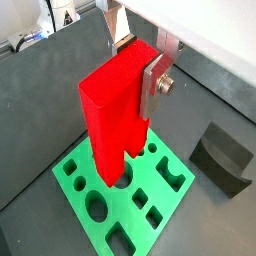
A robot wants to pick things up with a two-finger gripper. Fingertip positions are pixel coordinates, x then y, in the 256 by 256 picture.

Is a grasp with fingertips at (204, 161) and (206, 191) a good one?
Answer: No

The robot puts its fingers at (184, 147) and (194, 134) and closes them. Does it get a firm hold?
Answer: No

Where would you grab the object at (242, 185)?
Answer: [[231, 168], [235, 199]]

